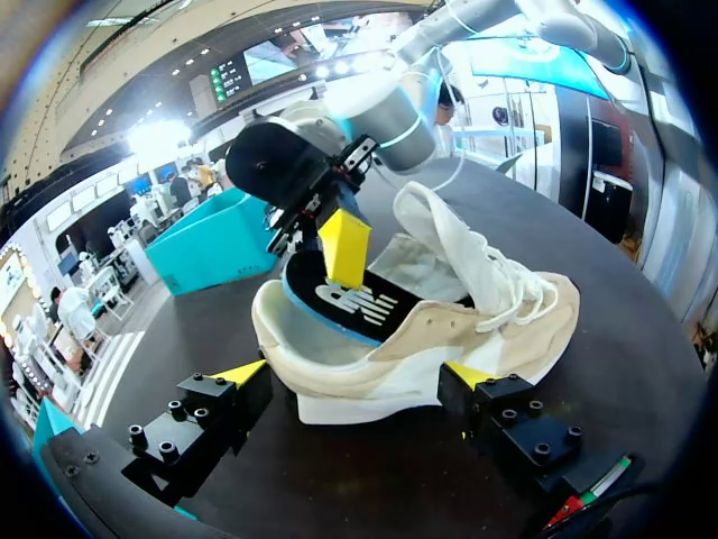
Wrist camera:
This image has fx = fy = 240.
The image puts the dark insole @ (347,303) at a depth of 0.131m.
The shoe @ (471,327) sits 0.119m from the camera.
Between point (498,104) and point (297,76), the nearer to the camera turns out to be point (498,104).
In this photo, of point (221,327) and point (465,112), the one closer to the camera is point (221,327).
Of the two, point (231,283) and point (388,440), the farther is point (231,283).
The vector from the shoe @ (471,327) to point (381,189) has a length of 0.615m.
From where the picture was taken, point (381,189) is about 0.666m away.
In the real scene, point (498,104) and the dark insole @ (347,303) are separated by 4.162m, point to point.
